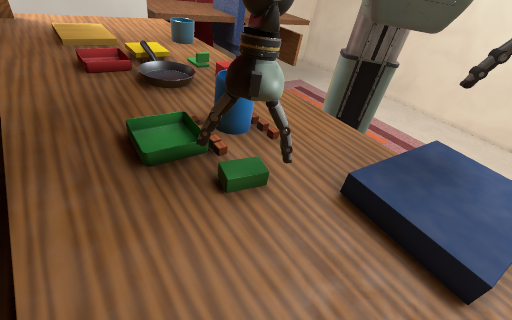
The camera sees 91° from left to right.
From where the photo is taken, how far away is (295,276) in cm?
34.5

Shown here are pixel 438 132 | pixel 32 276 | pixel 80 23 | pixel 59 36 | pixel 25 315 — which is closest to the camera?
pixel 25 315

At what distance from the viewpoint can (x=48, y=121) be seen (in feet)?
1.763

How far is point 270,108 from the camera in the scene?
390mm

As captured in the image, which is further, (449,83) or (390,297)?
(449,83)

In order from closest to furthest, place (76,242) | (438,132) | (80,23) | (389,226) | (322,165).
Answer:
(76,242) → (389,226) → (322,165) → (80,23) → (438,132)

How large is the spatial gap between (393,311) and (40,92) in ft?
2.782

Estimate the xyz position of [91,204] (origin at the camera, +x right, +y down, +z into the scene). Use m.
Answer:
(-0.250, 0.068, 0.387)

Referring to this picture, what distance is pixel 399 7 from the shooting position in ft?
2.485

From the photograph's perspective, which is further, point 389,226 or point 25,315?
point 389,226

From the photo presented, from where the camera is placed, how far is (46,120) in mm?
539

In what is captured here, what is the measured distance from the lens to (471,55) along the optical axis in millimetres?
2777

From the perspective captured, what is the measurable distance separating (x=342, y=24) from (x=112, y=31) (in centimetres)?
358.9

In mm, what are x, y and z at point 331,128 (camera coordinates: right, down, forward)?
(211, -88, 713)

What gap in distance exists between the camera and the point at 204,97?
2.449 ft

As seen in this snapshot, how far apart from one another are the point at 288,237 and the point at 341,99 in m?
0.894

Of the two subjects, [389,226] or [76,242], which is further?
[389,226]

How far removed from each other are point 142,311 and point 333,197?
35.3cm

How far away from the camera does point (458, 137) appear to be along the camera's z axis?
2.858 m

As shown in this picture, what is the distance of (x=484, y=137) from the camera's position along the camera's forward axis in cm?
288.3

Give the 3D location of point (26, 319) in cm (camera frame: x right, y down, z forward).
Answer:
(-23.6, 16.4, 26.2)

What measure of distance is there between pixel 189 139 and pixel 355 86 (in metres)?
0.824

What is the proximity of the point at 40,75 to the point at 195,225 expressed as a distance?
676 millimetres
